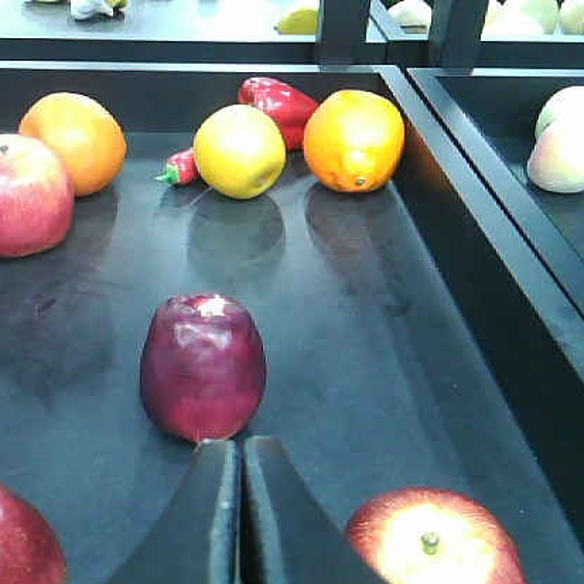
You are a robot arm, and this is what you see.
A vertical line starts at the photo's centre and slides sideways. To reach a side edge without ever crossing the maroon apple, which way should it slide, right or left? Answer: right
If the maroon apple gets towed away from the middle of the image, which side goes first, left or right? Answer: left
